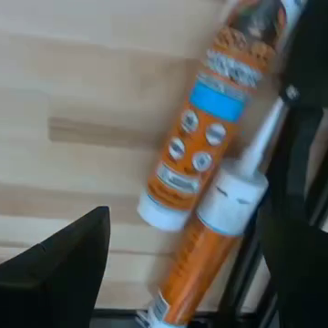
How far is it, along the gripper's heading, from the fingertips to the tubes at pixel (x=196, y=156)? In m, please. Digits only. 0.127
How far must the arm move sideways so the gripper is aligned with the tubes at pixel (x=196, y=156)? In m, please. 0.022 to the right
